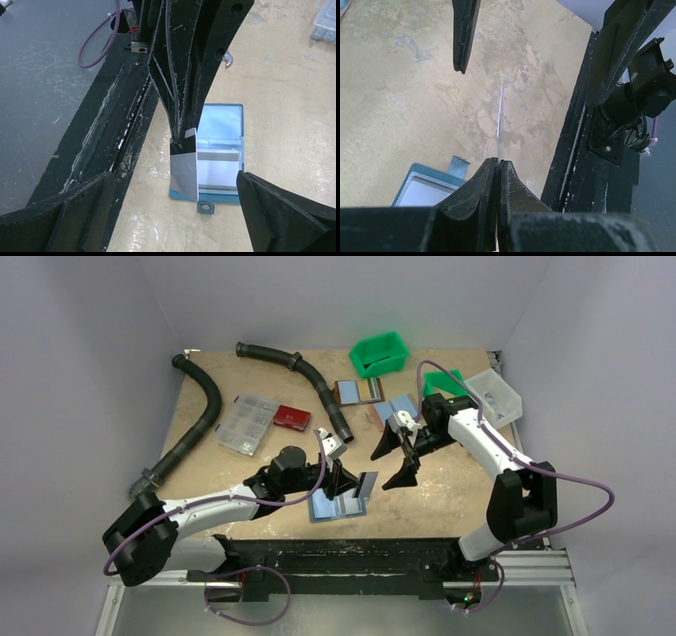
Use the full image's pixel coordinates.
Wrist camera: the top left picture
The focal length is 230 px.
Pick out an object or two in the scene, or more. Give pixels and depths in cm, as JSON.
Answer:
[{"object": "silver card", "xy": [219, 167], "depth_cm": 32.2}]

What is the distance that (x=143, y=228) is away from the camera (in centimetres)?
31.2

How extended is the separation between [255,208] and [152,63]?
5.82 inches

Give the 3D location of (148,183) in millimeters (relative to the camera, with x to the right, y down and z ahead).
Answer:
(-29, 86, 343)

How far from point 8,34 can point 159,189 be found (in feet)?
1.968

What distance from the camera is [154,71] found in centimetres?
21.0

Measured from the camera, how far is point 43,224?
0.073 metres

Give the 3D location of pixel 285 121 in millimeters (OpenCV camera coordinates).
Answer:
(183, -6, 345)

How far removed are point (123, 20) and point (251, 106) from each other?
376 mm

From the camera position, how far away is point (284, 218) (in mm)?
83

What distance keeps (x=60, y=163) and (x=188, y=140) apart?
28.0 centimetres

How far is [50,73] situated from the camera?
50.4 centimetres

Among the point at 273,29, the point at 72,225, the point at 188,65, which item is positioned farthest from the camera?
the point at 273,29

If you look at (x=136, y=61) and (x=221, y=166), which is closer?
(x=221, y=166)

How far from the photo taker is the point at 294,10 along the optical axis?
18.26 inches

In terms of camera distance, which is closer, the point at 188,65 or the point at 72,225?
the point at 72,225

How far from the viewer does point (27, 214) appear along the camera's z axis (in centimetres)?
8.0

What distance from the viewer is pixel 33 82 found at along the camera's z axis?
1.644 feet
